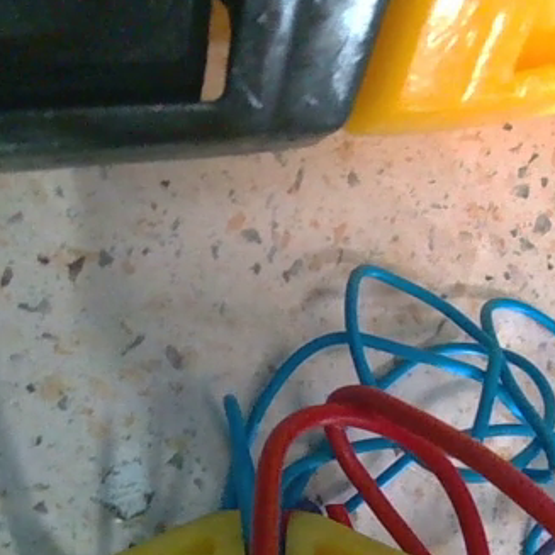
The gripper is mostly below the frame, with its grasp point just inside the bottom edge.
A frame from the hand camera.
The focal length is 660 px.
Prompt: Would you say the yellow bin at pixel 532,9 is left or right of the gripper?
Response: right

